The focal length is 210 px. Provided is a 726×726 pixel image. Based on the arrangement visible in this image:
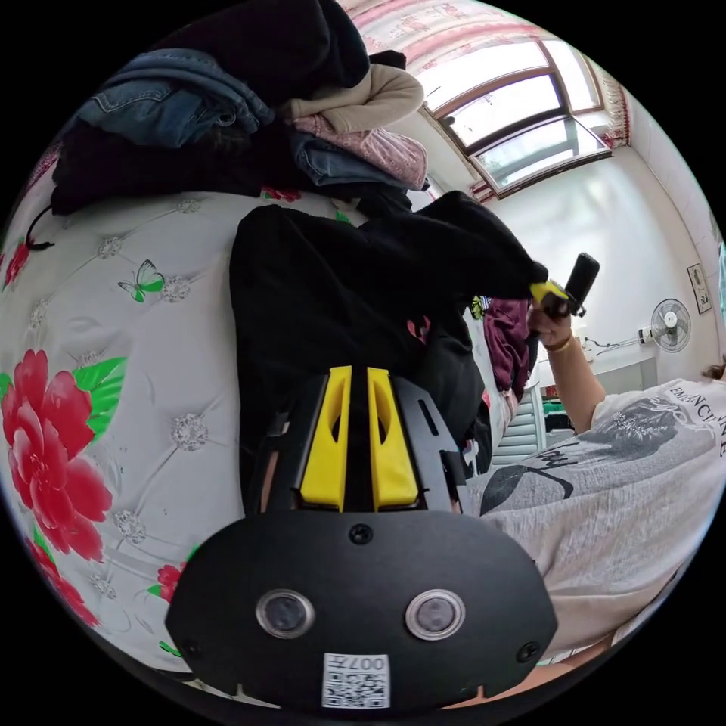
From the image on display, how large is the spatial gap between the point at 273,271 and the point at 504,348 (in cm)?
100.0

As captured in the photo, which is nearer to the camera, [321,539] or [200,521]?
[321,539]

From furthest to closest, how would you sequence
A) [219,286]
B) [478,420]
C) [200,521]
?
1. [478,420]
2. [219,286]
3. [200,521]

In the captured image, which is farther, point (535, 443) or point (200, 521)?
point (535, 443)

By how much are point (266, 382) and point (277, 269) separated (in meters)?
0.128

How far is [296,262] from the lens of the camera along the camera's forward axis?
229mm

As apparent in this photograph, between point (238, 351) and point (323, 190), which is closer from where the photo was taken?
point (238, 351)

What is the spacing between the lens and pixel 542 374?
1804 millimetres

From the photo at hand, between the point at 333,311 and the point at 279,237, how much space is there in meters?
0.118

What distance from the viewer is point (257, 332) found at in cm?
20.5

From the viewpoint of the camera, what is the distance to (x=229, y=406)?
0.633 feet

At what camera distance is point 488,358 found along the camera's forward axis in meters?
0.808

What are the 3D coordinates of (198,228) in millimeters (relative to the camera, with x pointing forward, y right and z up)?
(195, -225, 189)

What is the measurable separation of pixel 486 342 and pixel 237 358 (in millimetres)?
937

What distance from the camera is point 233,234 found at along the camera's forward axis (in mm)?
230

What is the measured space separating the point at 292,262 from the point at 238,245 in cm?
6.8

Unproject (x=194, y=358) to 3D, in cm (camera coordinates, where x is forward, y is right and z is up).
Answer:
(17.7, -17.5, 1.0)

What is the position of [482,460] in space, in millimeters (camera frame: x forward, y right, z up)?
(518, 334, -262)

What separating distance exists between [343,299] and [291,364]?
0.119 m

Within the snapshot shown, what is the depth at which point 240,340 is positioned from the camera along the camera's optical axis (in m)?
0.201

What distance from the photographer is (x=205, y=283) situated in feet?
0.646

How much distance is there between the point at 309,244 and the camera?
23.1cm

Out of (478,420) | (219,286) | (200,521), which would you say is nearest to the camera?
(200,521)
